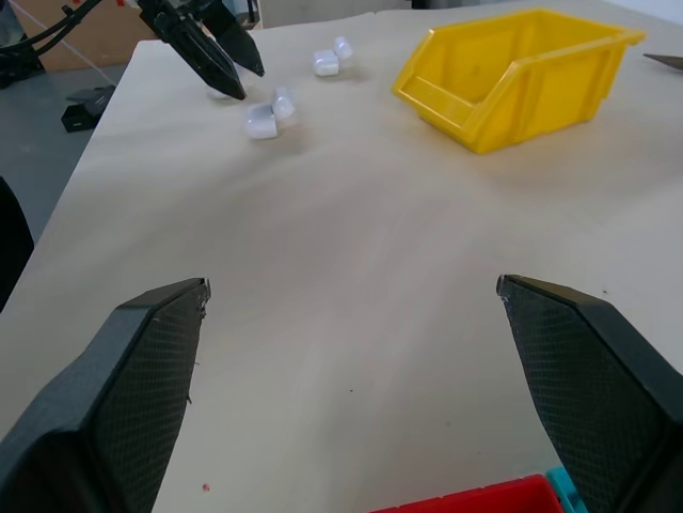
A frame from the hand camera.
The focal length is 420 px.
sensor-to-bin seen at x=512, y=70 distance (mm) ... 312
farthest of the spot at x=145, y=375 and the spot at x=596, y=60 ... spot at x=596, y=60
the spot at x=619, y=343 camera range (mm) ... 66
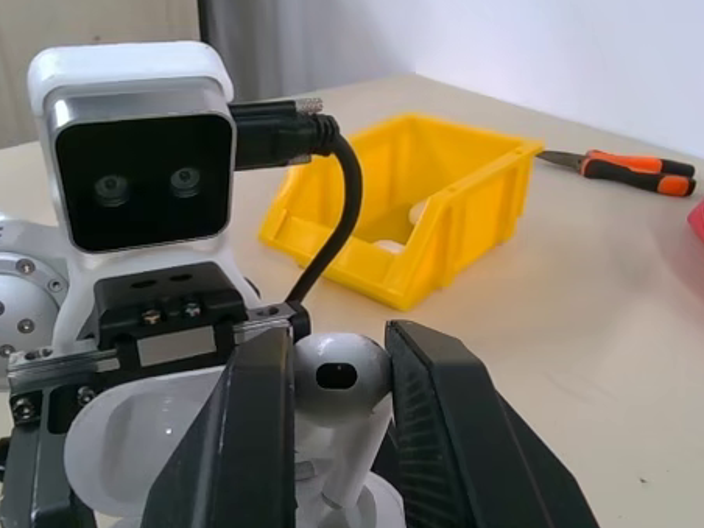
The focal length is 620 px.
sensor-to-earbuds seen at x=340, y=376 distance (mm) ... 94
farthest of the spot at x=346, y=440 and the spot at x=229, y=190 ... spot at x=229, y=190
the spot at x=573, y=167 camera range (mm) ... 618
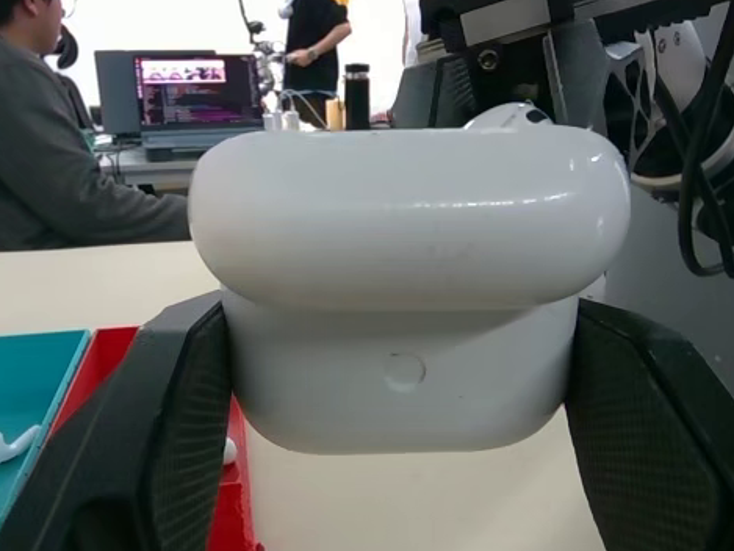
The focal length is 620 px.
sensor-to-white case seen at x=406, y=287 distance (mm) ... 74
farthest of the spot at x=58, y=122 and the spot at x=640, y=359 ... spot at x=58, y=122
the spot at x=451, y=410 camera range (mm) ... 88
